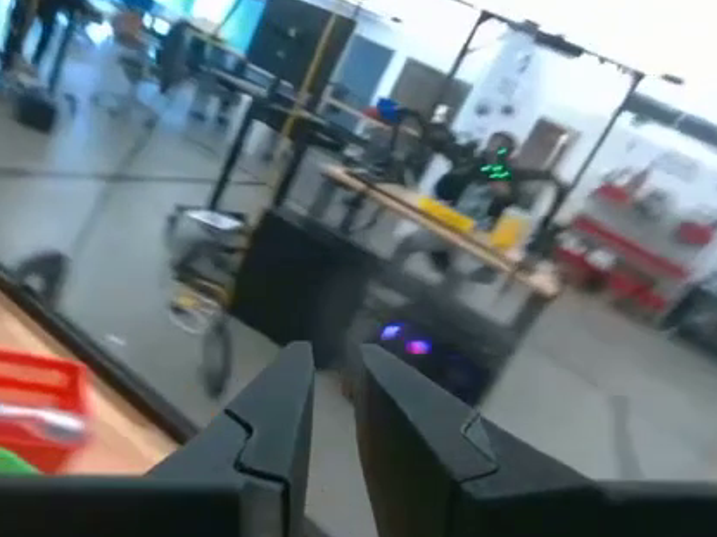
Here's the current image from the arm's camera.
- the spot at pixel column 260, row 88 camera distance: 286.6 centimetres
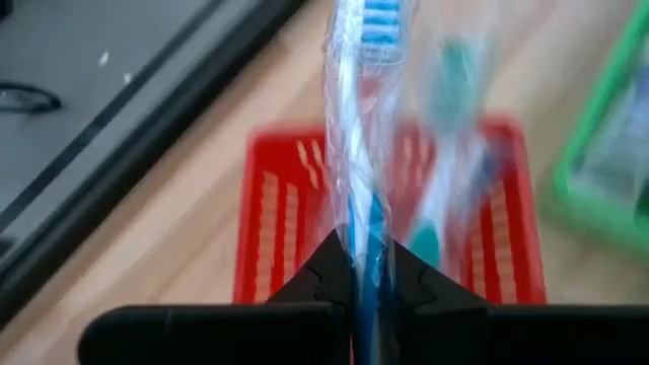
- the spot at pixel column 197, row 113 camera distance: 21.7 centimetres
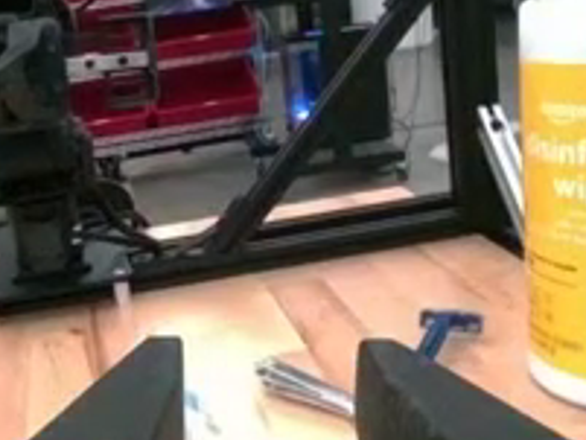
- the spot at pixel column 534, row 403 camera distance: 53.1 centimetres
